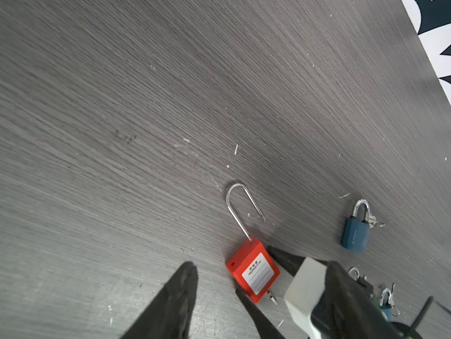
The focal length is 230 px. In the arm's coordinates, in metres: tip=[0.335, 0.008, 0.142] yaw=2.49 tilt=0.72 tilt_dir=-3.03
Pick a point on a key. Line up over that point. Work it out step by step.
Key: pixel (371, 221)
Going straight down, the gripper lands at: (178, 208)
Error right in the picture ~ 0.301 m
Error up in the picture ~ -0.061 m
Picture right, in the arm's axes = (cos(yaw), sin(yaw)) = (cos(2.49), sin(2.49)) = (-0.795, 0.606)
Picture up, in the arm's axes = (-sin(yaw), cos(yaw)) = (-0.606, -0.795)
Move = error right * picture right + error up * picture up = 0.301 * (-0.795, 0.606) + (-0.061) * (-0.606, -0.795) = (-0.202, 0.231) m
Target = tip + move = (0.335, 0.008) + (-0.202, 0.231) = (0.133, 0.239) m
Length of the move = sqrt((-0.202)**2 + 0.231**2) = 0.307 m
Lined up to begin with (within 0.02 m)? 0.307 >= 0.02, so no
